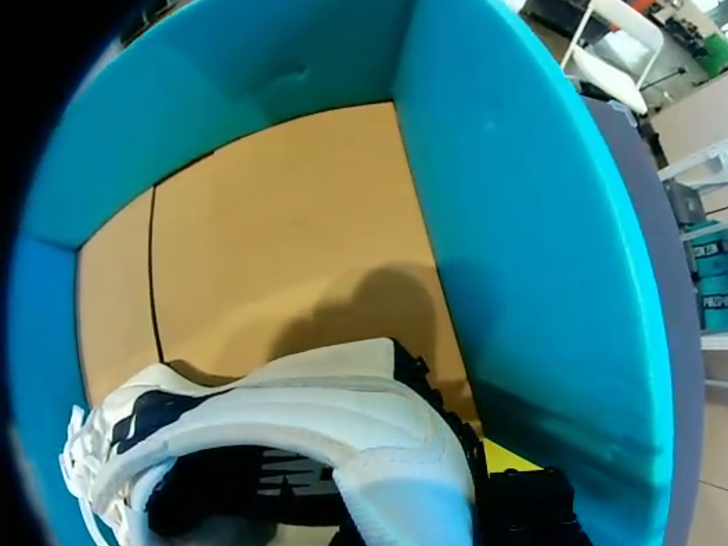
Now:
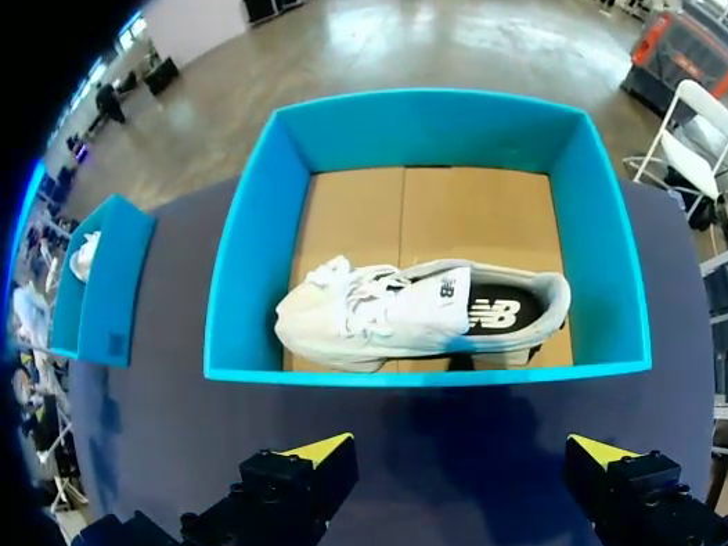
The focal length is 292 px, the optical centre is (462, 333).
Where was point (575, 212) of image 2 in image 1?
[441, 159]
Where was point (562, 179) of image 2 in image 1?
[412, 96]
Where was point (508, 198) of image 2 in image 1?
[311, 168]
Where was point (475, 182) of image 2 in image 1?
[251, 160]
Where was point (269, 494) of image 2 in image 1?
on the gripper
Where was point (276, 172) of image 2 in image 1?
out of view
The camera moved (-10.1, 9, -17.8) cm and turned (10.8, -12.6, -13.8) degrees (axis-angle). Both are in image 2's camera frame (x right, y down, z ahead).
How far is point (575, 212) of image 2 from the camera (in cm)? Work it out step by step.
Same point in image 1: (441, 159)
Lens distortion: too large to triangulate
Estimated depth ≈ 31.6 cm
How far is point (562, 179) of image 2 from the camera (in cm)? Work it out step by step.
Same point in image 1: (412, 96)
Lens distortion: too large to triangulate
Estimated depth ≈ 33.8 cm
